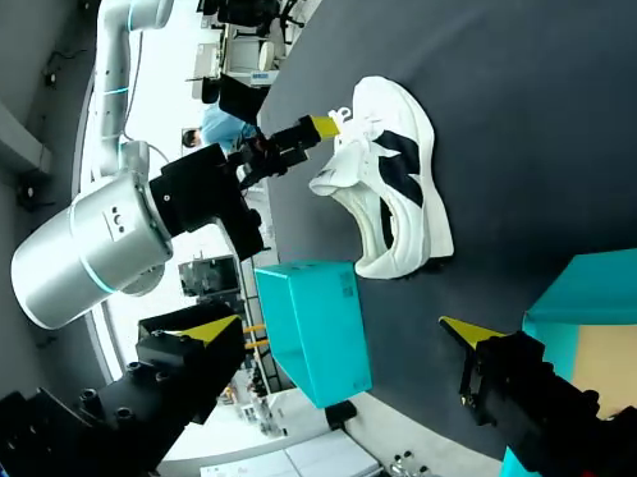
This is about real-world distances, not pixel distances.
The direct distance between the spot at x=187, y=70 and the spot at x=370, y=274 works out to 397.7 centimetres.
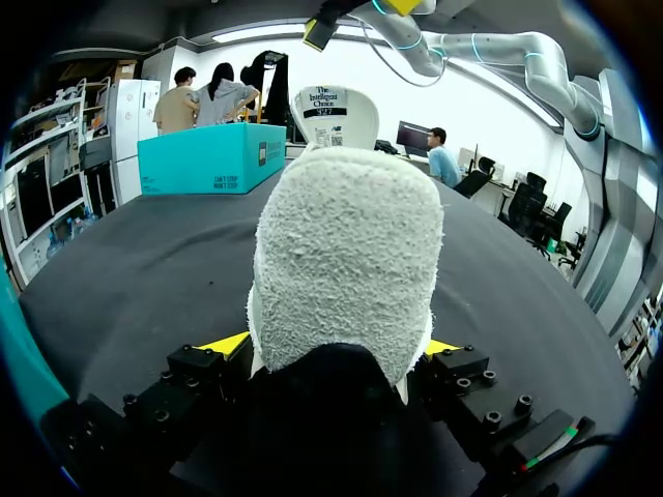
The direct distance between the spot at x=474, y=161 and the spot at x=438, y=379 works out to 366.8 centimetres.
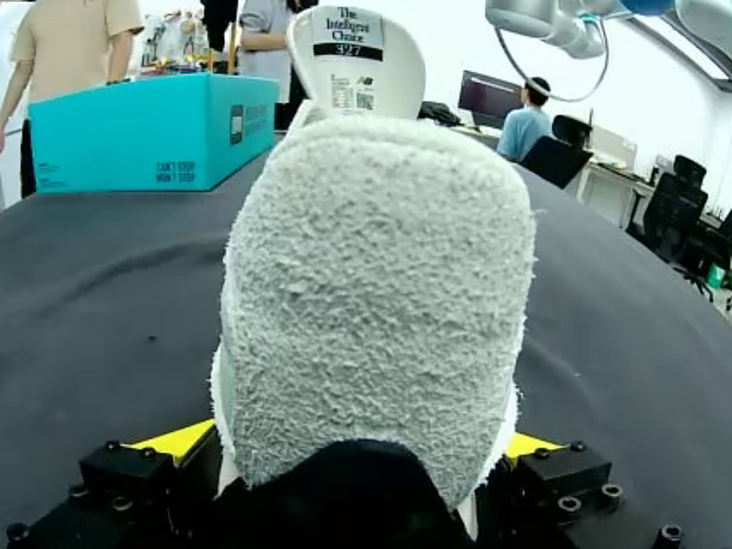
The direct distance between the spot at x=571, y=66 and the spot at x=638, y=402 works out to 370.3 centimetres.
